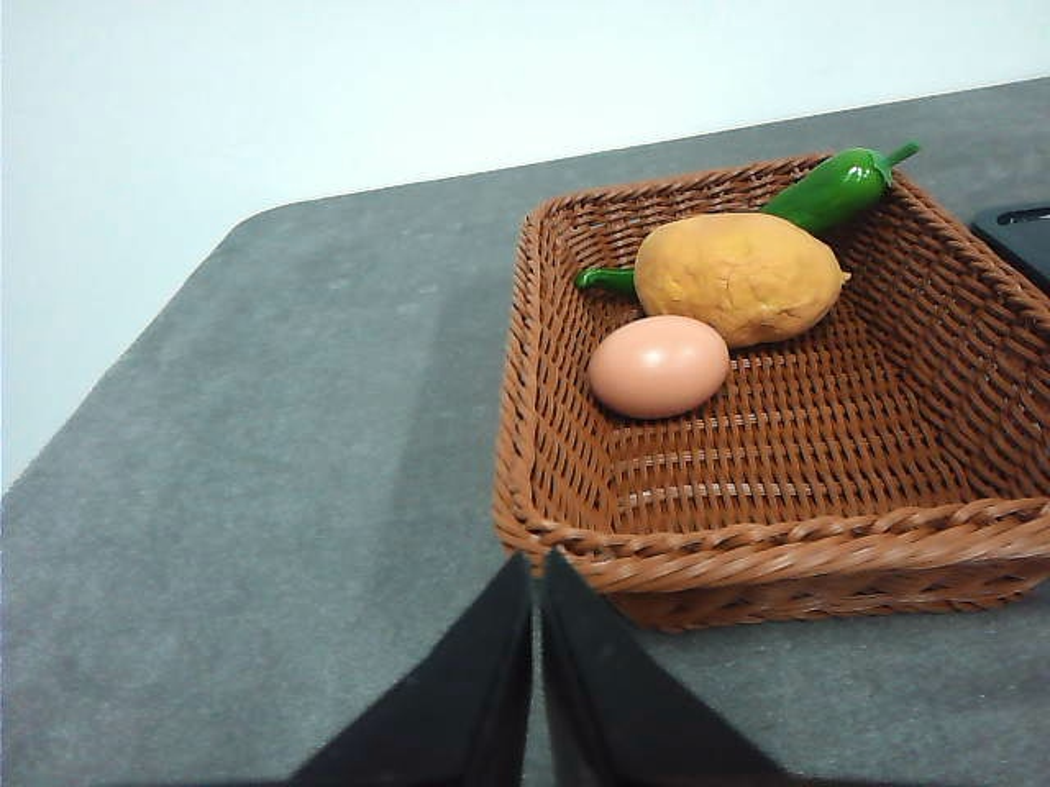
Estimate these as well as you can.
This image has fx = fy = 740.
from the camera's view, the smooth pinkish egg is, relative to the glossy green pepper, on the left.
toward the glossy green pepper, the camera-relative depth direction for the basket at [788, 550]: farther
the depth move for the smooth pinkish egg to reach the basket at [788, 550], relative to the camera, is closer
